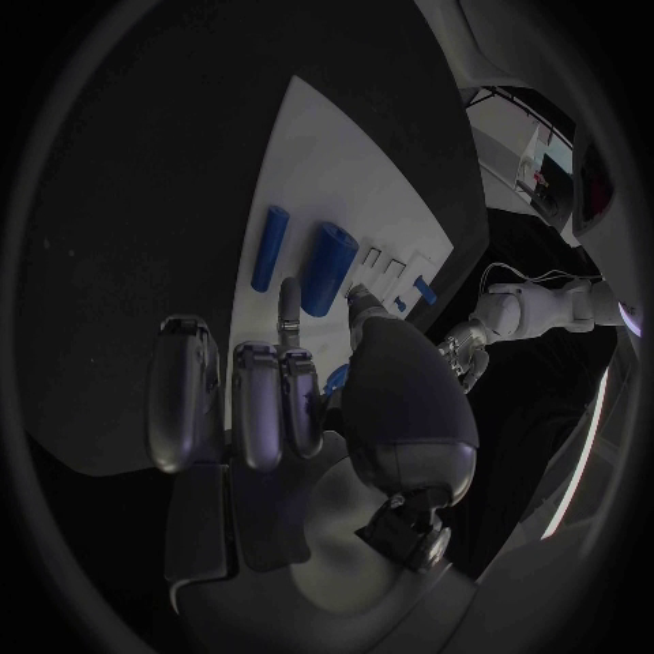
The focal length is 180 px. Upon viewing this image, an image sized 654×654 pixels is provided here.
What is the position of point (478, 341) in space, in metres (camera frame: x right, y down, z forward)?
(0.397, 0.029, 0.367)

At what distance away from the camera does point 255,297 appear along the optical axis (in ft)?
0.447

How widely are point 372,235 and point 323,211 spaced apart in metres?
0.060

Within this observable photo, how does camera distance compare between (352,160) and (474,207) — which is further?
(474,207)

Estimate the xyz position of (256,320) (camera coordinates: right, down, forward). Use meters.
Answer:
(-0.055, -0.004, 0.152)

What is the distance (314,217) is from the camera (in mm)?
119

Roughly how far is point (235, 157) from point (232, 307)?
0.285ft

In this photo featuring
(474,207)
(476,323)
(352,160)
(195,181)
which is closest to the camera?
(195,181)

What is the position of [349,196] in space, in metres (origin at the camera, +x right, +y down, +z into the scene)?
(0.020, -0.076, 0.121)

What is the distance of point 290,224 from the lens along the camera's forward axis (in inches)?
4.46

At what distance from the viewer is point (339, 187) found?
0.369ft

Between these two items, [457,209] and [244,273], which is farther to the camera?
[457,209]

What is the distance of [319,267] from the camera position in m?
0.126

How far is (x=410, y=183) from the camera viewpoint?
0.464 ft

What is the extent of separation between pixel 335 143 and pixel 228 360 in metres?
0.169

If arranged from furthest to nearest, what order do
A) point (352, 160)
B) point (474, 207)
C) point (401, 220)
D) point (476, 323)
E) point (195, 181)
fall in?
1. point (476, 323)
2. point (474, 207)
3. point (401, 220)
4. point (352, 160)
5. point (195, 181)

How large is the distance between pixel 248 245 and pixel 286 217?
30 mm

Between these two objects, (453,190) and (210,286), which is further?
(453,190)

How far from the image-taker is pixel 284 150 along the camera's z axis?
8.2cm

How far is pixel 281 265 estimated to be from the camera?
0.130 metres

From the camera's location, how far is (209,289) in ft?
0.375

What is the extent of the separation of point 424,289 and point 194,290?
0.960 ft
